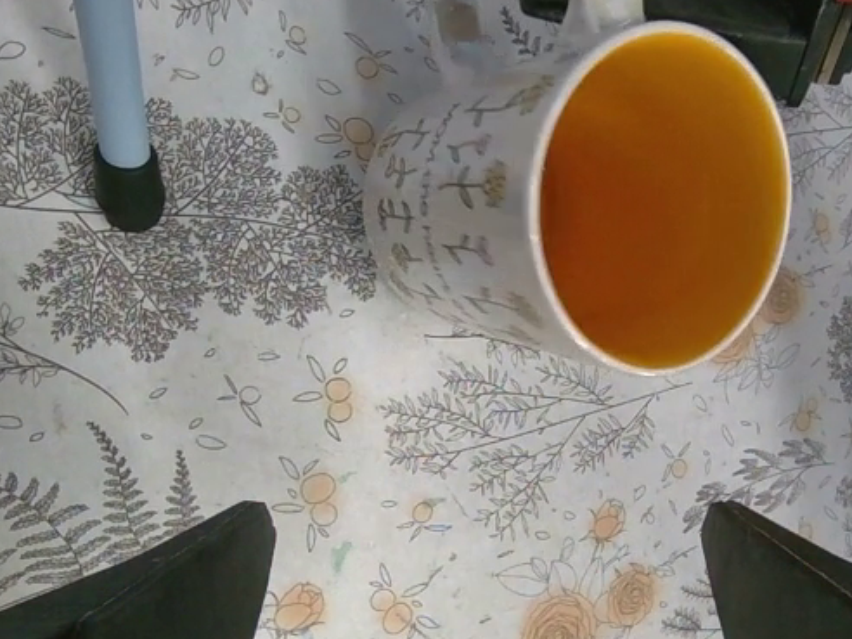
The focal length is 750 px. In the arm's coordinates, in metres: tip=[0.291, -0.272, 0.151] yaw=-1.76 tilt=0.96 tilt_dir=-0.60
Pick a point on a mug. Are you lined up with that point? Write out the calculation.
Mug: at (577, 191)
Spot straight below the gripper: (305, 458)
Offset right in the picture ≈ 0.072 m
Offset up in the picture ≈ 0.090 m
Picture right, in the arm's axes = (cos(yaw), sin(yaw)) = (cos(-1.76), sin(-1.76)) = (-0.188, -0.982)
Picture up, in the arm's axes = (-sin(yaw), cos(yaw)) = (0.982, -0.188)
Move = offset right × picture right + offset up × picture up = 0.072 × (-0.188, -0.982) + 0.090 × (0.982, -0.188) = (0.075, -0.088) m
Goal = tip + move = (0.291, -0.272) + (0.075, -0.088) = (0.366, -0.360) m
Distance to move = √(0.075² + (-0.088)²) = 0.116 m
Lined up (within 0.02 m)? 0.116 ≥ 0.02, so no
